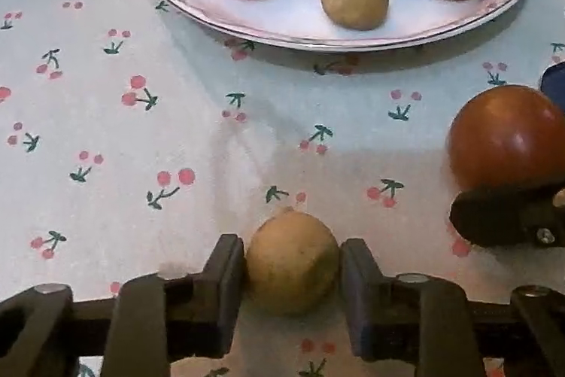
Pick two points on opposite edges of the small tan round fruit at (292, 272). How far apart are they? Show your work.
Actual span: about 3.0 cm
Opposite edges: (292, 208), (292, 316)
Span in the image = 316 - 208 = 108 px
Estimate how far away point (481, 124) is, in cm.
15.7
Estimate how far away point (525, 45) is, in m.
0.217
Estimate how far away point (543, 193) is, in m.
0.131
